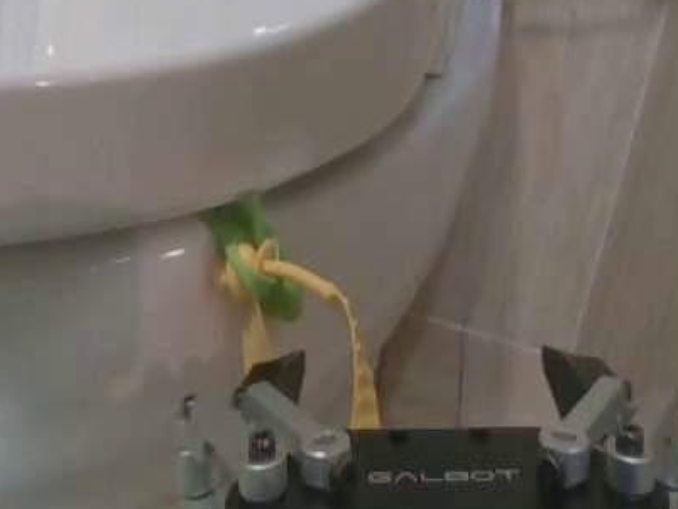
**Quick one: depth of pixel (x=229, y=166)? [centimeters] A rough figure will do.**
It's about 19 cm away.

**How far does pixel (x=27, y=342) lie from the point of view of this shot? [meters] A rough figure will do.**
That's 0.18 m.

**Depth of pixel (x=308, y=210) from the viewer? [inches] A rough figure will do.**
9 in, roughly.

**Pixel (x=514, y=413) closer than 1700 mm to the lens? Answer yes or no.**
yes

